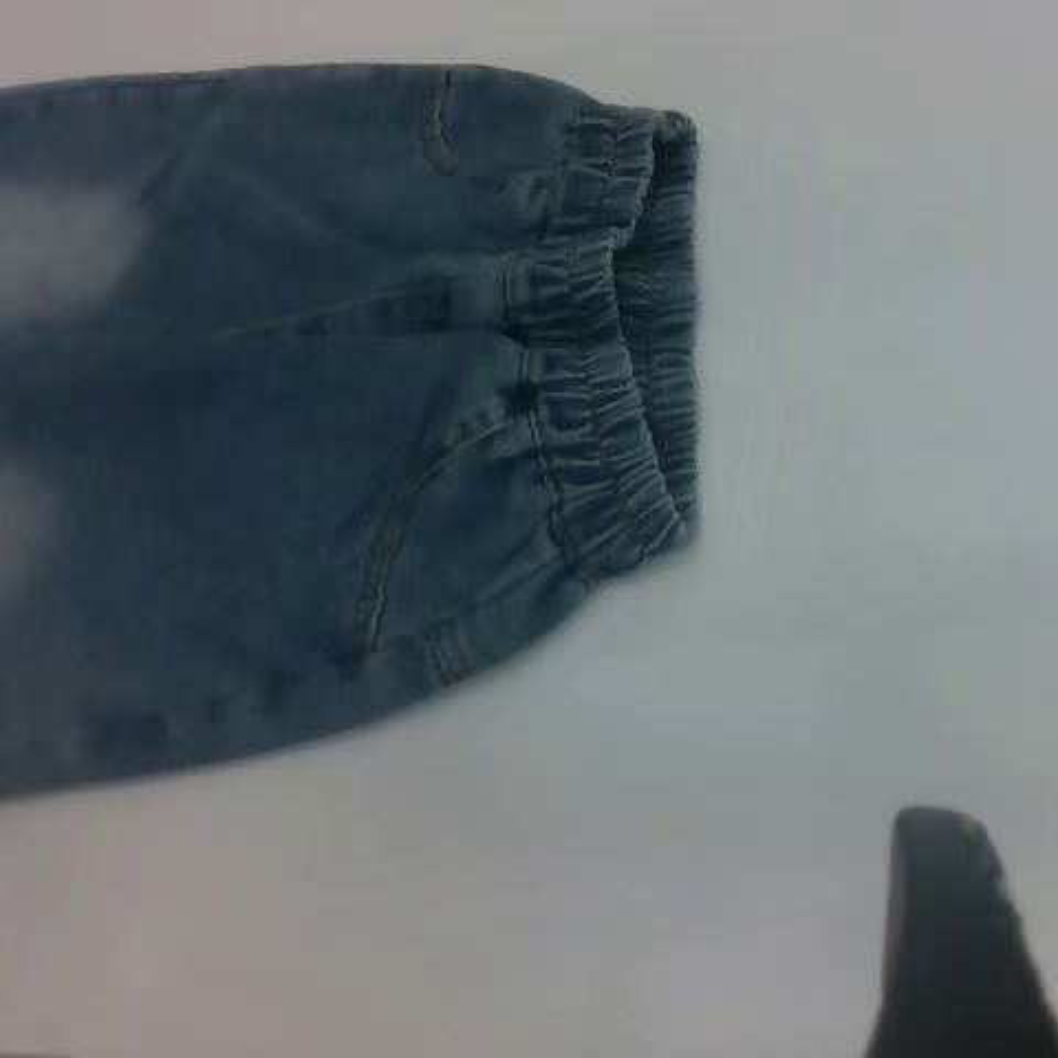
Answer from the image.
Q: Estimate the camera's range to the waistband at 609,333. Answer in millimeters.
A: It's about 543mm away.
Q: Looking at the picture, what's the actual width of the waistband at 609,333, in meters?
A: roughly 0.068m
